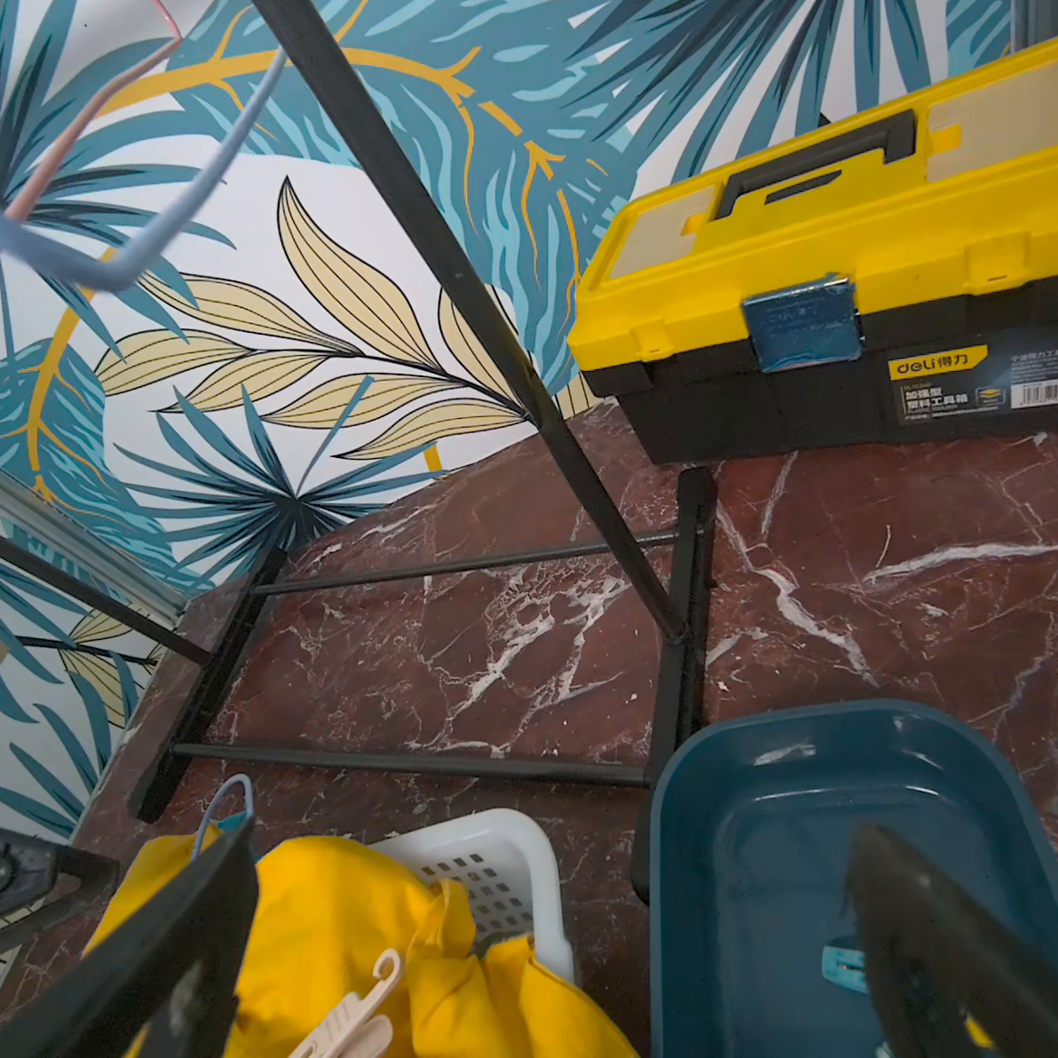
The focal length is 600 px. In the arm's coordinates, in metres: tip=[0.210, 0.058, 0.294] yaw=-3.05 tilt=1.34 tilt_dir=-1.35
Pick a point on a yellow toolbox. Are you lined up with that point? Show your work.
Yellow toolbox: pixel (898, 279)
Going straight down, the gripper lands: below the image
Offset right in the image ≈ 0.160 m
Offset up in the image ≈ 0.311 m
Image right, in the arm's axes = (cos(yaw), sin(yaw)) = (cos(-3.05), sin(-3.05)) = (-0.996, -0.091)
Image up, in the arm's axes = (-sin(yaw), cos(yaw)) = (0.091, -0.996)
Move = offset right × image right + offset up × image up = 0.160 × (-0.996, -0.091) + 0.311 × (0.091, -0.996) = (-0.131, -0.324) m
Goal = tip + move = (0.210, 0.058) + (-0.131, -0.324) = (0.079, -0.266) m
Length of the move = √((-0.131)² + (-0.324)²) = 0.349 m
Lined up (within 0.02 m)? 0.349 ≥ 0.02, so no
